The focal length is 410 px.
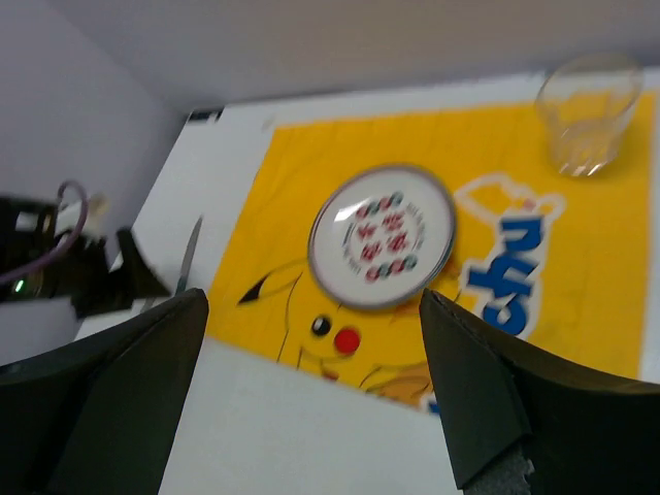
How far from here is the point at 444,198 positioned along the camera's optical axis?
487 mm

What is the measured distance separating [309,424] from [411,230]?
0.27 meters

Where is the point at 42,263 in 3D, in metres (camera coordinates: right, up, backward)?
(-0.317, -0.011, -0.440)

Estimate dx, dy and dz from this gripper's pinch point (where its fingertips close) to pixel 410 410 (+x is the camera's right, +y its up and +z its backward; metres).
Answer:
(0.091, -0.150, -0.275)

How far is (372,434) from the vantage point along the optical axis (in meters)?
0.43

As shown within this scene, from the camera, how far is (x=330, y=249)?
550 mm

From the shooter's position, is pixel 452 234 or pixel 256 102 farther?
pixel 256 102

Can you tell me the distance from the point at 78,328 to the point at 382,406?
698mm

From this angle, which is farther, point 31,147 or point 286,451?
point 31,147

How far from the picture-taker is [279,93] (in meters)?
0.76

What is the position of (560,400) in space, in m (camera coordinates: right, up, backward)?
(0.035, -0.022, -0.061)

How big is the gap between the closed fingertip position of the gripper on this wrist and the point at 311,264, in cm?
39.3

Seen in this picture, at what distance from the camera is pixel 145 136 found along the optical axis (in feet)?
2.97

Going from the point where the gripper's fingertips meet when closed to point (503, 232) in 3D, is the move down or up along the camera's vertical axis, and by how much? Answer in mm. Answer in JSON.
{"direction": "up", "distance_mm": 40}

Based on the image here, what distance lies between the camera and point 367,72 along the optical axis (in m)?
0.64

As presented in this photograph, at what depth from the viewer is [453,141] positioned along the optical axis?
21.05 inches

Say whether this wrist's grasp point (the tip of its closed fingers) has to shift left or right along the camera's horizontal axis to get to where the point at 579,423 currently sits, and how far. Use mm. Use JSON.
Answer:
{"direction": "right", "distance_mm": 41}

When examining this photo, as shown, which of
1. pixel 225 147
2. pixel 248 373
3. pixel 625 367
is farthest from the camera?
pixel 225 147

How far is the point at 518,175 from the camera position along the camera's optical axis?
18.52 inches

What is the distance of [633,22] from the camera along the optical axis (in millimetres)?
437

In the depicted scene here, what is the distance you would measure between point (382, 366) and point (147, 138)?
2.495 ft

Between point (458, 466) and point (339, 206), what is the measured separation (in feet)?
1.56

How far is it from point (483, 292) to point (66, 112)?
2.677 ft

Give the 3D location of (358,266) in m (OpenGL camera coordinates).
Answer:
(0.036, -0.017, -0.524)

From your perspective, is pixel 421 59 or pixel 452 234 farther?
pixel 421 59

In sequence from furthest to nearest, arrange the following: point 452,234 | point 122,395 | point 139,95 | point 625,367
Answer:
point 139,95
point 452,234
point 625,367
point 122,395

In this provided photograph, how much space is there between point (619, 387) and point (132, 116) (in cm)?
99.5
